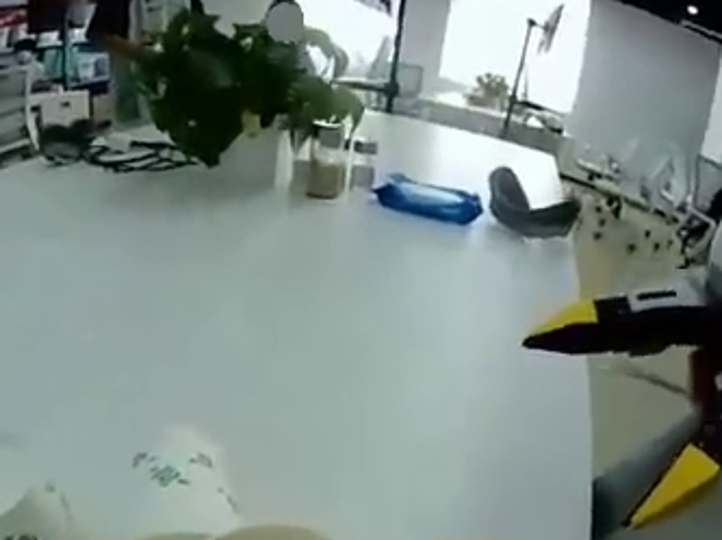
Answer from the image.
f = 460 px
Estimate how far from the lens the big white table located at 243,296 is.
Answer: 18.1 in
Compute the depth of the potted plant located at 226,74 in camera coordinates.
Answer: 23.7 in
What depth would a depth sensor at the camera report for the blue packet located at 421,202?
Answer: 29.1 in
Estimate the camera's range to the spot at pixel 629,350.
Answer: 9.8 in
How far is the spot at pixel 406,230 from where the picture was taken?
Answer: 26.8 in
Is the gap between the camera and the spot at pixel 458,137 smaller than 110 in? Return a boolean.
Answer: True
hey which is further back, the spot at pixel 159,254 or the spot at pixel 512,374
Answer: The spot at pixel 159,254
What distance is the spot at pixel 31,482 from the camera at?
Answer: 5.7 in
